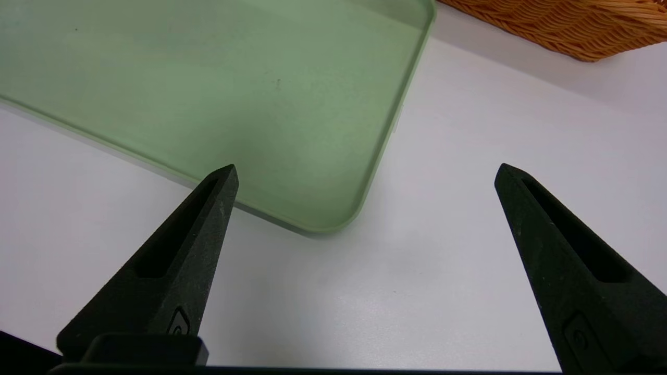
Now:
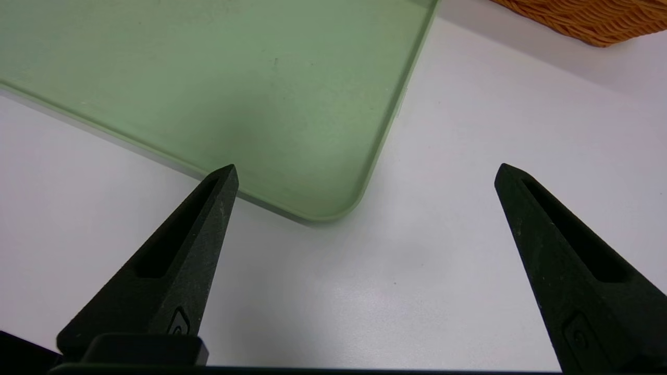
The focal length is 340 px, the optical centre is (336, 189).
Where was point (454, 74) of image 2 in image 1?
[448, 90]
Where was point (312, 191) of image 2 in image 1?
[313, 204]
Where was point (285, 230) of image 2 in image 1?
[288, 241]
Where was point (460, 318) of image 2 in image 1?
[459, 326]
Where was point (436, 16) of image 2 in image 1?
[431, 36]
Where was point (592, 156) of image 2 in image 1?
[584, 166]
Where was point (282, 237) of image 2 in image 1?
[285, 248]
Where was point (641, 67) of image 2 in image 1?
[629, 81]
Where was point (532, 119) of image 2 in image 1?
[525, 131]
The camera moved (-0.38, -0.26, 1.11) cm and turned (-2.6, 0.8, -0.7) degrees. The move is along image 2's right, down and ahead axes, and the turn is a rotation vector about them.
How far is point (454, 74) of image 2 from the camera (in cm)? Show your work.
In image 1: (448, 90)
Lens distortion: small
Without the rotation = (448, 90) rotated by (2.6, -0.8, 0.7) degrees = (446, 75)
Disparity in x = 446 - 454 = -8 px, too small to triangulate
Depth by eye: about 30.2 cm
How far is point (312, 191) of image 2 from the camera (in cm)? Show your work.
In image 1: (313, 204)
Lens distortion: small
Without the rotation = (313, 204) rotated by (2.6, -0.8, 0.7) degrees = (308, 188)
Disparity in x = 308 - 312 = -4 px, too small to triangulate
Depth by eye: about 26.0 cm
